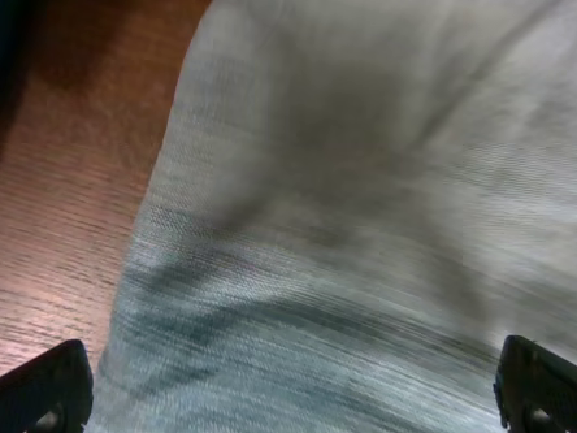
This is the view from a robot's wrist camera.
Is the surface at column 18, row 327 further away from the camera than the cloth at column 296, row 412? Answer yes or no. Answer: yes
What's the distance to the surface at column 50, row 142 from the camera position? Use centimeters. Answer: Roughly 13.1 cm.
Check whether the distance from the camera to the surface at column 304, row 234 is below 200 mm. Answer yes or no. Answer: yes
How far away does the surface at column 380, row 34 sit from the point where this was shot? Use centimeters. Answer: 8.7 cm or so.
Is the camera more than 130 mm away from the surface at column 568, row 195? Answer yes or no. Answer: no
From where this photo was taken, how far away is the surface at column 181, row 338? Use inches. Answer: 4.2 in.
